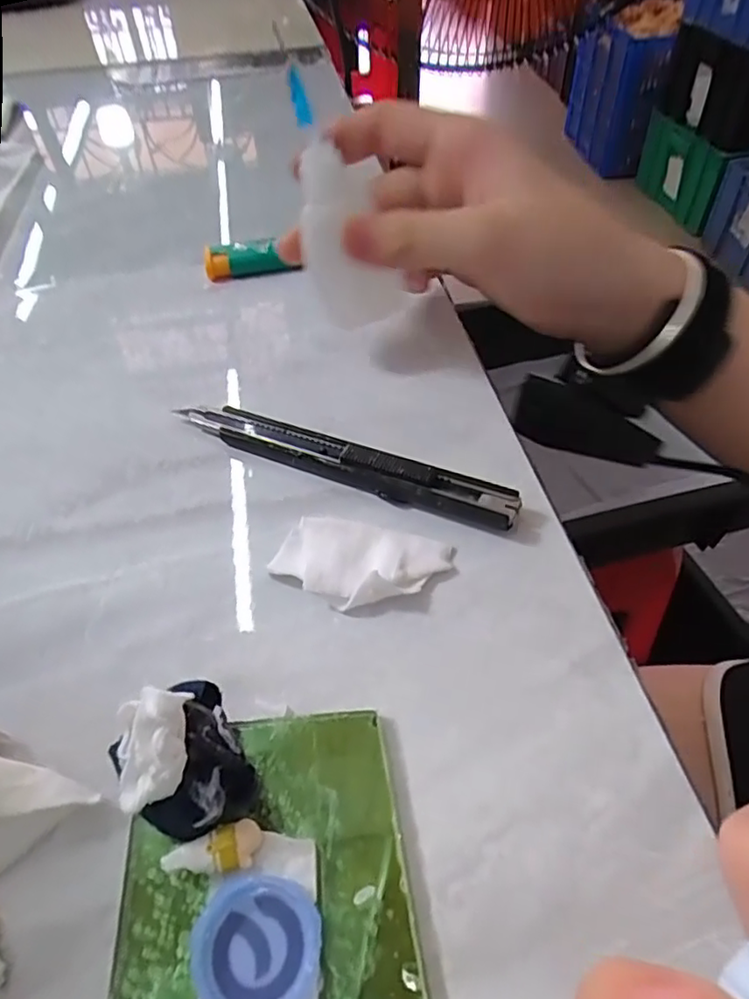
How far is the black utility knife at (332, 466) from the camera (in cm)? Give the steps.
Opposite edges: (173, 411), (519, 513)
Physical size across the line of sight ≈ 13.4 cm
Size in pixels = sqrt((519 - 173)^2 + (513 - 411)^2) = 361 px
Focal length ≈ 610 px
Depth = focal length * physical size / size in pixels = 610 * 13.4 / 361 = 22.6 cm
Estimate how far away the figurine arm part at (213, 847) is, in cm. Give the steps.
Opposite edges: (160, 868), (263, 833)
Physical size across the line of sight ≈ 2.5 cm
Size in pixels = sqrt((263 - 160)^2 + (868 - 833)^2) = 109 px
Depth = focal length * physical size / size in pixels = 610 * 2.5 / 109 = 14.0 cm
